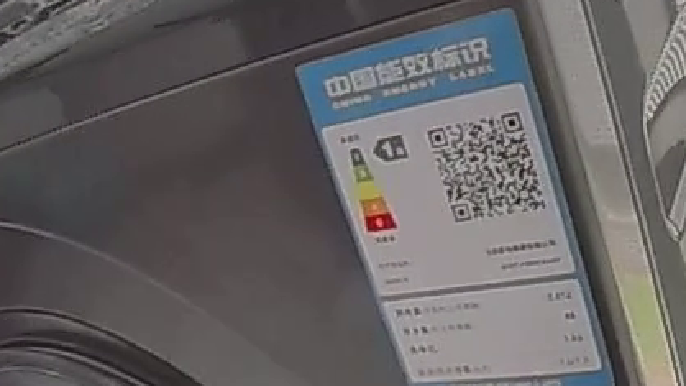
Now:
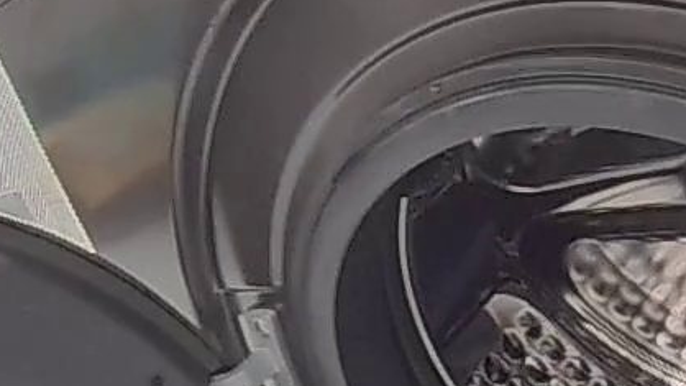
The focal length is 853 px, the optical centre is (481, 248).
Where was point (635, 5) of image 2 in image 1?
[67, 324]
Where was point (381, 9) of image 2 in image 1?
out of view
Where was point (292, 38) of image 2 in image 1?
out of view
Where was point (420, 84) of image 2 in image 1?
out of view
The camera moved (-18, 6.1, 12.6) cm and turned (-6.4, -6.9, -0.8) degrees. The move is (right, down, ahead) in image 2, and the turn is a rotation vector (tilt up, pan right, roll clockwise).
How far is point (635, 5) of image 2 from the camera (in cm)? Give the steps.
In image 1: (67, 324)
Lens distortion: too large to triangulate
Estimated depth ~ 24.0 cm
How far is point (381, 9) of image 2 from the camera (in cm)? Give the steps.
In image 1: out of view, so can't triangulate
Estimated depth ~ 28.2 cm
